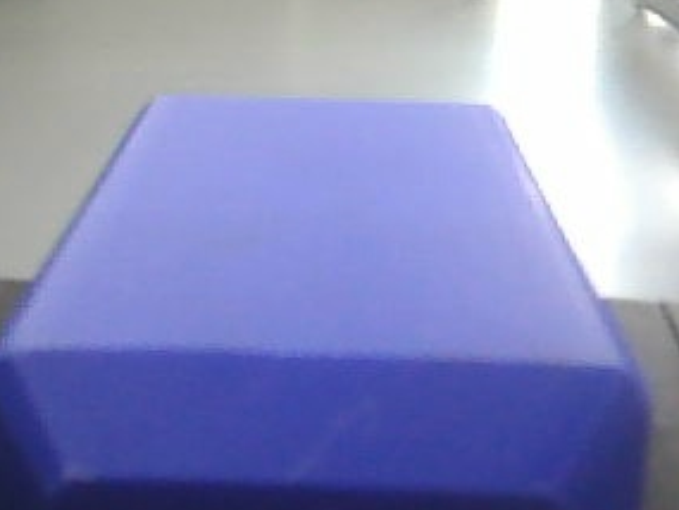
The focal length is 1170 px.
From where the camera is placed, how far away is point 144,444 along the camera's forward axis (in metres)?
0.07

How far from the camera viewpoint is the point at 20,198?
2.37 metres

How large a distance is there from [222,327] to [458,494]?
1.9 cm

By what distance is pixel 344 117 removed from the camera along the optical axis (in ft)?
0.40

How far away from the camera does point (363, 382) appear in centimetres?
7.5

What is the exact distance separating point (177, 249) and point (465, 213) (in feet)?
0.08

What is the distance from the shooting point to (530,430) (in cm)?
7.3

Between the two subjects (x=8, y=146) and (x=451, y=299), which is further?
(x=8, y=146)

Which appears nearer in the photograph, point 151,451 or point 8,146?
point 151,451

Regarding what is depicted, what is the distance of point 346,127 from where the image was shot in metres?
0.12

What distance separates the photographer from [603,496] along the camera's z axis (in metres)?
0.07

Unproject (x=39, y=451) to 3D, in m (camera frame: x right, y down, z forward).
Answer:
(-0.018, 0.012, 0.072)

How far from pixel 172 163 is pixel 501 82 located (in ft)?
9.88

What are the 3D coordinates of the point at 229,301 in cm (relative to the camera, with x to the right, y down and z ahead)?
(-0.8, 0.3, 8.4)

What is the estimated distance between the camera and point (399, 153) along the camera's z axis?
11.2 cm

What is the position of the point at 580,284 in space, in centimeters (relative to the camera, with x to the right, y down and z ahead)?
(1.7, 0.2, 8.7)

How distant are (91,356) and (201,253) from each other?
17 mm

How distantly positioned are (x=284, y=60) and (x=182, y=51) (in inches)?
11.32

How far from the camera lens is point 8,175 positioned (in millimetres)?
2458
